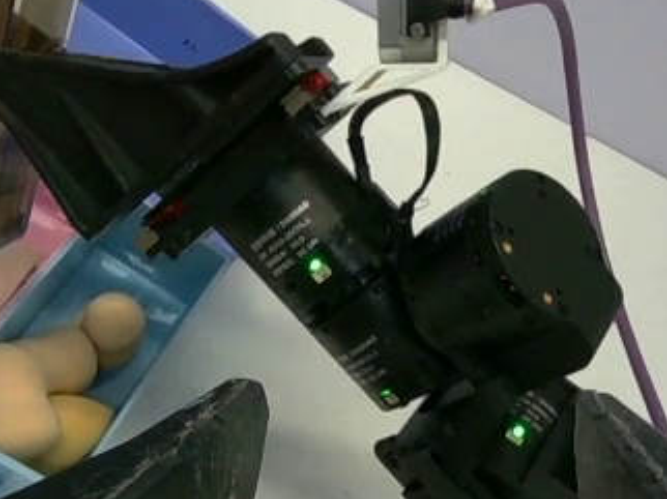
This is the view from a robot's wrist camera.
(1) What depth does the camera see the point at (440,27) at? Tell me briefly.
Solution: I'd say 30.5 centimeters.
(2) In this picture, how far from the camera is the point at (291,369)? Tell me briefly.
Solution: It's roughly 55.5 centimeters from the lens.
(3) Would you say the point at (514,249) or the point at (585,423) is farther from the camera? Tell me briefly.
Solution: The point at (514,249) is the farther one.
(4) checking depth order, the point at (417,437) or the point at (639,222) nearer the camera? Tell me briefly.
Solution: The point at (417,437), by the look of it.
(5) Estimate the camera's range to the point at (104,489). Tell me briefly.
Solution: The point at (104,489) sits about 9.5 centimeters away.
(6) The point at (514,249) from the point at (417,437), distance? Tell me briefly.
Solution: Best guess: 9.7 centimeters.
